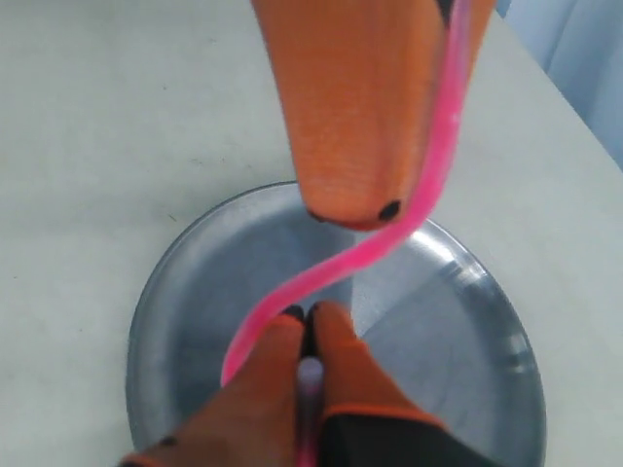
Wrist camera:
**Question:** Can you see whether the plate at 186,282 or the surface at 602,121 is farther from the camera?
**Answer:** surface at 602,121

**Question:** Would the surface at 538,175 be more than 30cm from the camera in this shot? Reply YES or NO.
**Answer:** YES.

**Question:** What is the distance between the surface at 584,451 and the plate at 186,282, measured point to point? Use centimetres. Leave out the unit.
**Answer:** 28.7

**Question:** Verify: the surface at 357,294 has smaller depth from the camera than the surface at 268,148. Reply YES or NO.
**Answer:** YES.

